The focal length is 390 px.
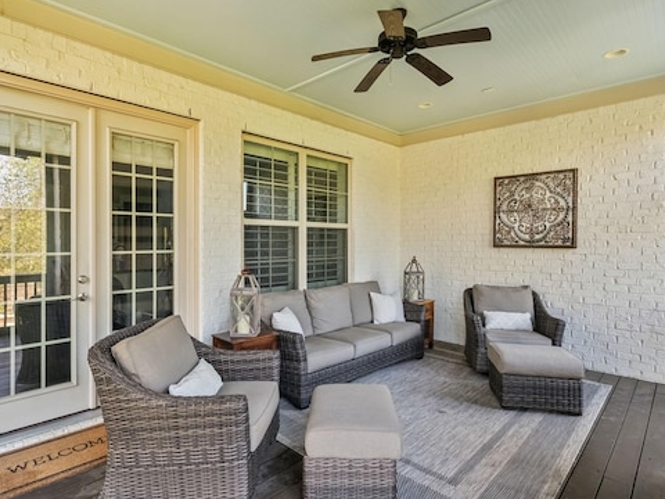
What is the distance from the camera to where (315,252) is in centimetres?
499

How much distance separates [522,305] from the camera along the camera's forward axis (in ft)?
14.4

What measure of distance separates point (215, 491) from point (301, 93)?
146 inches

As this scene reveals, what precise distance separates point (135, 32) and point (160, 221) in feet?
4.94

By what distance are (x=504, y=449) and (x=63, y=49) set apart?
13.7 feet

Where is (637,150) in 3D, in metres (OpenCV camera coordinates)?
(3.07, -1.00, 3.99)

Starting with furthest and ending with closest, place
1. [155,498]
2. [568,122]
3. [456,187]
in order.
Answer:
[456,187]
[568,122]
[155,498]

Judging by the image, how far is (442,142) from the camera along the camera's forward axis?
5.46m

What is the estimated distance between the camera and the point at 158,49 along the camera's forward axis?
319 cm

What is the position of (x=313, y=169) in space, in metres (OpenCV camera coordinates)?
(-0.25, -1.02, 4.94)

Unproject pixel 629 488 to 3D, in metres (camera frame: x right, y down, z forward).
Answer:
(1.68, 1.35, 2.26)

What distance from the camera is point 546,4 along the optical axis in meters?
2.63

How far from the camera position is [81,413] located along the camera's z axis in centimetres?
298

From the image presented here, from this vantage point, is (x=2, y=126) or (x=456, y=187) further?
(x=456, y=187)

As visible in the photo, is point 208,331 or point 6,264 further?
point 208,331

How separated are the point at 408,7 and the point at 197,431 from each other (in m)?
2.92

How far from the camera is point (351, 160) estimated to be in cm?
532

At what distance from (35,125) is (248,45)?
1.72 m

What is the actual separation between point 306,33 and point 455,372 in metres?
3.55

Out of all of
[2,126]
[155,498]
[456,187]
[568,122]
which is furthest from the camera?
[456,187]

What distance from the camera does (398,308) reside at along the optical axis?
4.82 meters

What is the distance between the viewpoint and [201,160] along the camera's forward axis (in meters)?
3.63

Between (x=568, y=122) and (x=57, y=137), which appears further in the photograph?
(x=568, y=122)
